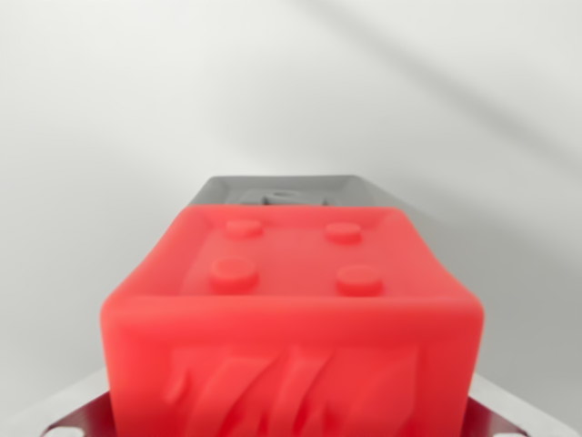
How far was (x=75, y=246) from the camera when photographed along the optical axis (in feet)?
0.57

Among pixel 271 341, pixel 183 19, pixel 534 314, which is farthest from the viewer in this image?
pixel 534 314

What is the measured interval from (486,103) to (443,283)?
0.11 meters

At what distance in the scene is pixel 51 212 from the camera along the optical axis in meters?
0.17

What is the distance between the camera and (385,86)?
0.516 feet

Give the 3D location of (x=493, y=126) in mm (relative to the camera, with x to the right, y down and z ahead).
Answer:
(68, -33, 161)

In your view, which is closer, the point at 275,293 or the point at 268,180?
the point at 275,293

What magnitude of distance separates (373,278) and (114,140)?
0.12m

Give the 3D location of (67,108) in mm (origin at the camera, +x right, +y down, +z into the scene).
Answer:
(-79, -38, 159)

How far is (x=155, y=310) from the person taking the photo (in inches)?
2.61

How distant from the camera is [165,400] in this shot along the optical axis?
7.1 cm

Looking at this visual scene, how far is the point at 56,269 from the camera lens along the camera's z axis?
0.575ft

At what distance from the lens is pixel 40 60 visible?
0.15m

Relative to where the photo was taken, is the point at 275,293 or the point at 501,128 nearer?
the point at 275,293

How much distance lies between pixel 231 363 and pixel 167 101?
114mm

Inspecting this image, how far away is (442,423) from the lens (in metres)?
0.08

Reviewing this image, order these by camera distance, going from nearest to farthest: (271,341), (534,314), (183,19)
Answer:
1. (271,341)
2. (183,19)
3. (534,314)

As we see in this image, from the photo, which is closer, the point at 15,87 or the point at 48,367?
the point at 15,87

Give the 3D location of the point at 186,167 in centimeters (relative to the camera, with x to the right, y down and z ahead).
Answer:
(-4.0, -1.9, 16.5)

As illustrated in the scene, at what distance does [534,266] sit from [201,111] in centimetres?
13.6

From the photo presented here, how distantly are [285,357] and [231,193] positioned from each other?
0.09 metres

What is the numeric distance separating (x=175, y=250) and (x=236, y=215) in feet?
0.06

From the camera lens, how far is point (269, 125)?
0.528 ft
